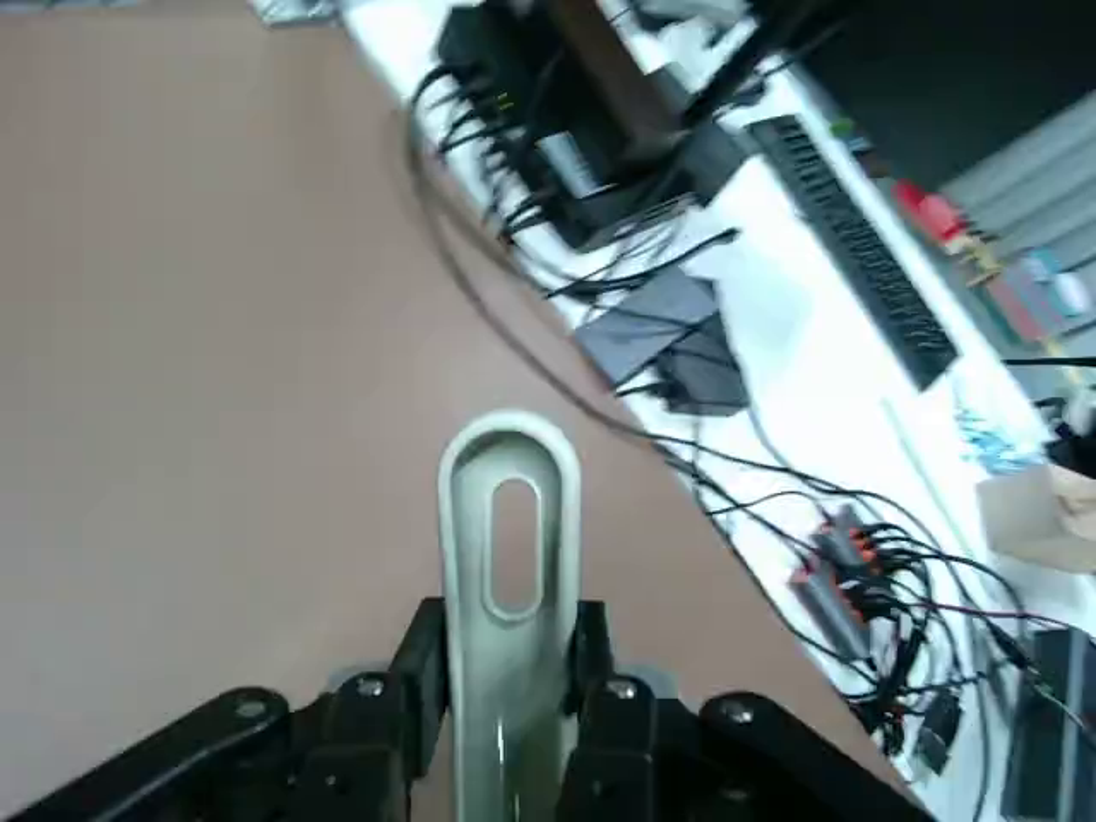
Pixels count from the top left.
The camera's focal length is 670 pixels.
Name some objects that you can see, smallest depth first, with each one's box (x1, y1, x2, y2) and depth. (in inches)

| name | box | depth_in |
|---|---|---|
| black electronic device | [574, 265, 719, 387] | 24.9 |
| black electronic device | [437, 0, 745, 250] | 25.0 |
| black electronic device | [788, 560, 872, 659] | 25.1 |
| black cable | [548, 228, 740, 301] | 26.1 |
| black electronic device | [652, 312, 750, 416] | 26.1 |
| cardboard box | [978, 464, 1096, 572] | 31.4 |
| black keyboard | [748, 116, 957, 389] | 36.9 |

